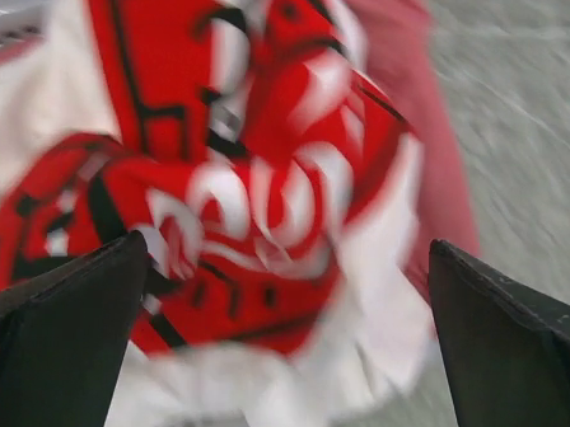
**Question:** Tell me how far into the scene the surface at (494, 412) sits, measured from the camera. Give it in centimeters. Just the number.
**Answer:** 9.8

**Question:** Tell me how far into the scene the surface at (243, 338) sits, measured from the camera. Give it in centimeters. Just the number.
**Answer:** 23.6

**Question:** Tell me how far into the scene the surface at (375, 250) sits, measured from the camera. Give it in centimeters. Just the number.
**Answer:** 23.6

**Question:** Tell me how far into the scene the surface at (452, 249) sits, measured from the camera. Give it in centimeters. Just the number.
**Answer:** 13.2

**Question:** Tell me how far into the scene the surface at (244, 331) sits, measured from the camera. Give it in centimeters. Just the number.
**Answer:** 23.5

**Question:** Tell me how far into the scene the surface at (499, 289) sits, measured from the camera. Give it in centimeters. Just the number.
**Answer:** 10.2

